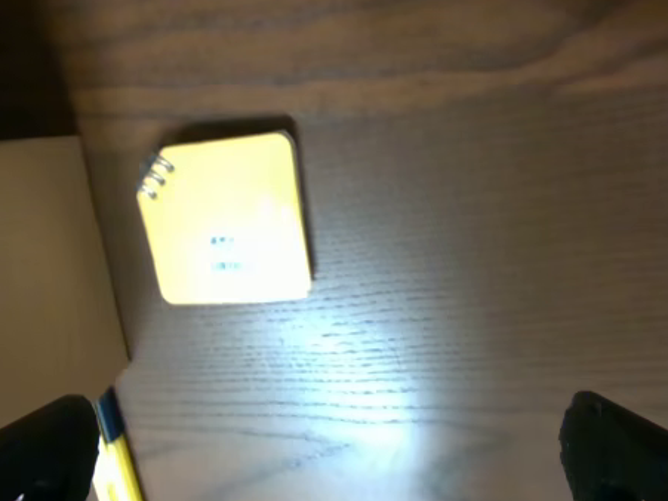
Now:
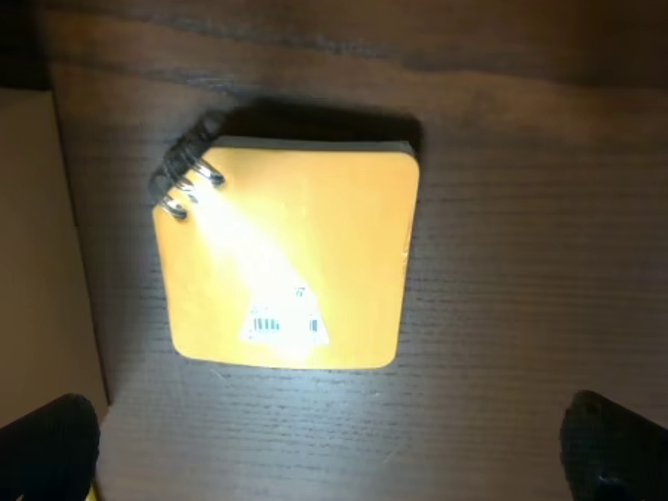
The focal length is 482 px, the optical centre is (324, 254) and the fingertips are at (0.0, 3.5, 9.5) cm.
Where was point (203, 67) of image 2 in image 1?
[162, 107]
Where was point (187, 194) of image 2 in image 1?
[155, 180]
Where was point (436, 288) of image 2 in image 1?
[333, 233]
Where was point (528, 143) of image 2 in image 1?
[361, 119]
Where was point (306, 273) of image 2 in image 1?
[237, 224]
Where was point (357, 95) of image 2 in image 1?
[252, 108]
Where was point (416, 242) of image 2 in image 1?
[310, 200]
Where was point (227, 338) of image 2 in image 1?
[196, 282]
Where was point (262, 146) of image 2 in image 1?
[195, 142]
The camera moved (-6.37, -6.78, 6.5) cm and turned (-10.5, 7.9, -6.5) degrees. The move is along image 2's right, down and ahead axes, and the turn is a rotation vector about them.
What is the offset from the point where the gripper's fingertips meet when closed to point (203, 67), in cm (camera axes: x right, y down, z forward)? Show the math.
Same point in image 1: (162, 107)
Lens distortion: small
With the camera's turn undone = (162, 107) rotated by (10.5, -7.9, 6.5) degrees = (92, -34)
Parallax in x = 92 - 203 = -111 px
Pixels from centre = 92 - 324 = -232 px
Depth = (focal length · move right - pixels from centre · move ahead) / parallax = (482 · (-6.37) - (-232) · 6.5) / (-111) = (-3070.34 - (-1508)) / (-111) = -1562.34 / (-111) = 14.1 cm
Right of the camera = (x - centre x) · depth / focal length = (203 - 324) · 14.1 / 482 = -3.5 cm
Down from the camera = (y - centre y) · depth / focal length = (67 - 254) · 14.1 / 482 = -5.5 cm
From the fingertips = (right, down, depth) - fingertips = (-3.5, -5.5, 14.1) - (0.0, 3.5, 9.5) = (-3.5, -9.0, 4.6) cm
Is that point where the fingertips would close? no
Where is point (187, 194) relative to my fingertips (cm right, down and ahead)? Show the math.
Same point in image 1: (155, 180)
Lens distortion: small
With the camera's turn undone = (155, 180) rotated by (10.5, -7.9, 6.5) degrees = (81, 53)
Parallax in y = 53 - 194 = -141 px
Pixels from centre = 53 - 254 = -201 px
Depth = (focal length · move down - pixels from centre · move ahead) / parallax = (482 · (-6.78) - (-201) · 6.5) / (-141) = (-3267.96 - (-1306.5)) / (-141) = -1961.46 / (-141) = 13.9 cm
Right of the camera = (x - centre x) · depth / focal length = (187 - 324) · 13.9 / 482 = -4.0 cm
Down from the camera = (y - centre y) · depth / focal length = (194 - 254) · 13.9 / 482 = -1.7 cm
From the fingertips = (right, down, depth) - fingertips = (-4.0, -1.7, 13.9) - (0.0, 3.5, 9.5) = (-4.0, -5.2, 4.4) cm
Is that point where the fingertips would close? no
